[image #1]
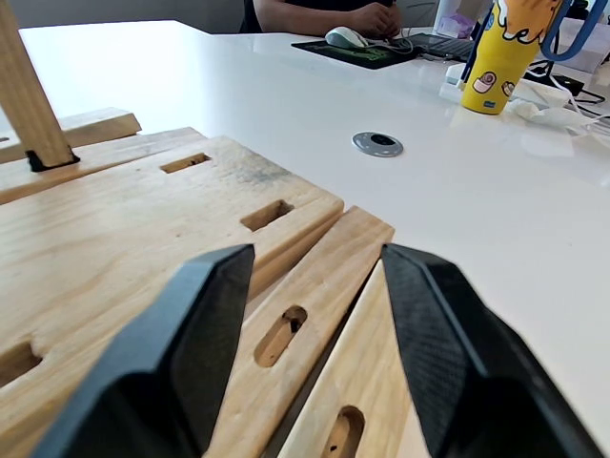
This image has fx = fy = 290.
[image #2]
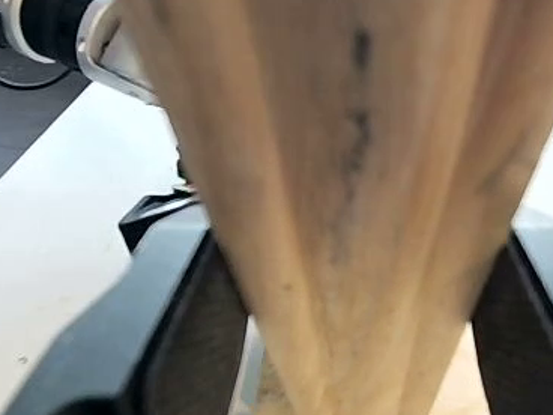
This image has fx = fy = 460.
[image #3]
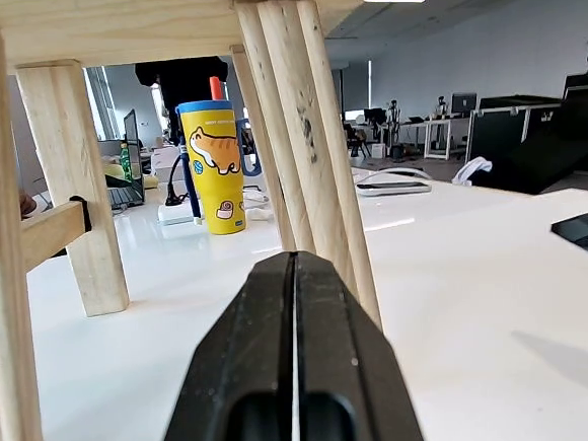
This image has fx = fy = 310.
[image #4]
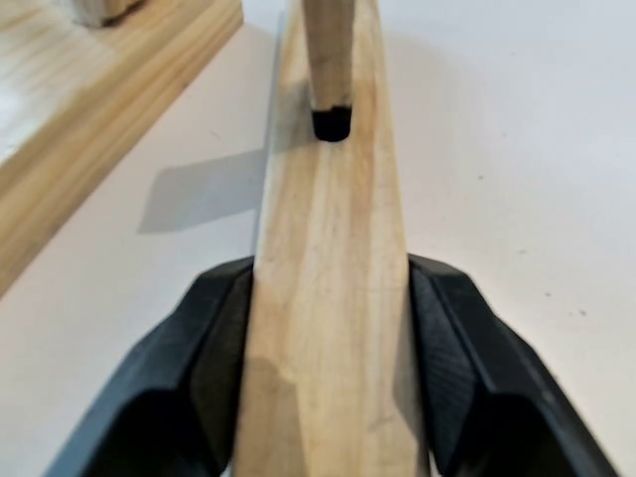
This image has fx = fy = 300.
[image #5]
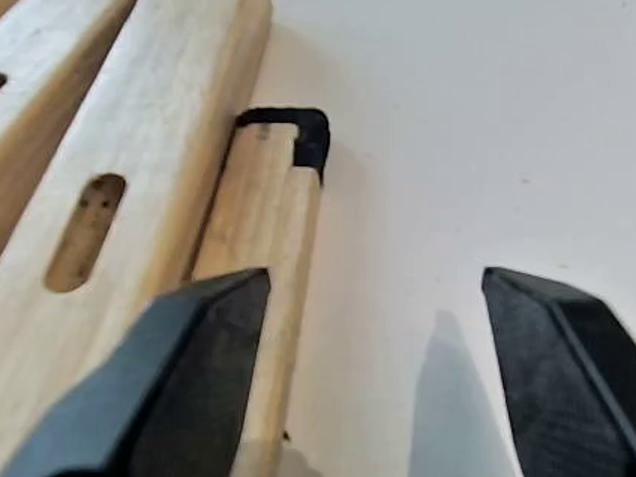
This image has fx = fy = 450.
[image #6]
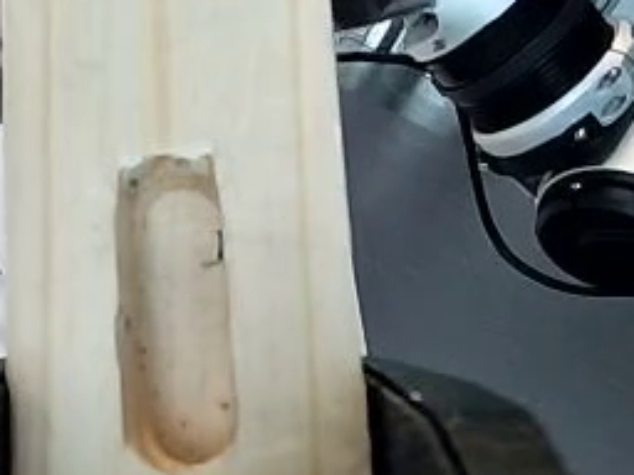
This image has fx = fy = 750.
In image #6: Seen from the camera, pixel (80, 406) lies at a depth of 78mm.
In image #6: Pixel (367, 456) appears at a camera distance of 80mm.
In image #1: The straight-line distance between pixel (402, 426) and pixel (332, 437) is 26mm.
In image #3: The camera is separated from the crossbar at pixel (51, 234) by 187mm.
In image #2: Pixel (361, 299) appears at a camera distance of 73mm.
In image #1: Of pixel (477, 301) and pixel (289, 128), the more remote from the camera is pixel (289, 128).
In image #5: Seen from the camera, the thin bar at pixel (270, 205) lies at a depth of 124mm.
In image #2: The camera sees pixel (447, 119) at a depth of 58mm.
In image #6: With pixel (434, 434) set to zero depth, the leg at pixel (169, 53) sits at 24mm.
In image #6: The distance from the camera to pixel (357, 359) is 83mm.
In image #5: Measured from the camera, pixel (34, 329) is 96mm away.
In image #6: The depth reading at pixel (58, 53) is 92mm.
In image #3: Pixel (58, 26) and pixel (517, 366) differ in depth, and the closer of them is pixel (58, 26).
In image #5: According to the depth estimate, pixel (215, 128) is 131mm from the camera.
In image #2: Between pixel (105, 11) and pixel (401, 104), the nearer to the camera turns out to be pixel (401, 104).
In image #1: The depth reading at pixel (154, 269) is 135mm.
